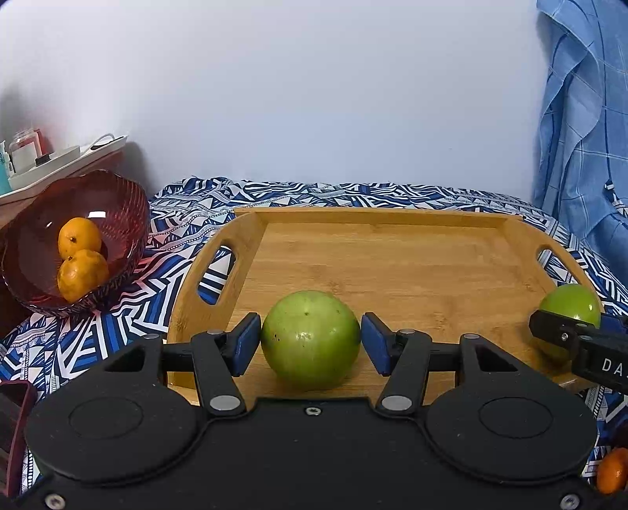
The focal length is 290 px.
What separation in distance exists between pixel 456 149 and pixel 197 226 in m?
0.522

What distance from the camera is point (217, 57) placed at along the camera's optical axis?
46.5cm

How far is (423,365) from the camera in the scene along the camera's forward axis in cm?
7.7

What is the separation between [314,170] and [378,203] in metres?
0.195

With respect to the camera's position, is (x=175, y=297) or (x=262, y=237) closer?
(x=175, y=297)

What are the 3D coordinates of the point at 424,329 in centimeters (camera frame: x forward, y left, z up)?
(20.5, -8.6, -6.4)

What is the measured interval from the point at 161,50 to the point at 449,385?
70.0 centimetres

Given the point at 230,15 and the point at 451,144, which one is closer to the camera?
the point at 230,15

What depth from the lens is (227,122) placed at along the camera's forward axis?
53.8 centimetres

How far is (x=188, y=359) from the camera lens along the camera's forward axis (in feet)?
0.302

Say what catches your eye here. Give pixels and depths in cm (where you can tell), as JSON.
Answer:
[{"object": "wooden tray", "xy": [373, 216], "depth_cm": 34.1}, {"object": "dark red glass bowl", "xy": [118, 204]}]

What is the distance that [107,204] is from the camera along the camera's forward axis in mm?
323

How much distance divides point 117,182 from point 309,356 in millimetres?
360

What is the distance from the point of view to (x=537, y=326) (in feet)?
0.504

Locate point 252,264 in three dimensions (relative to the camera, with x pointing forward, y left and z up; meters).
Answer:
(0.285, 0.059, -0.018)

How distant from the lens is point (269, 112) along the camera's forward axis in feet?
1.728

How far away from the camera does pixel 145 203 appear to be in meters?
0.315

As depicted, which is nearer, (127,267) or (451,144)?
(127,267)
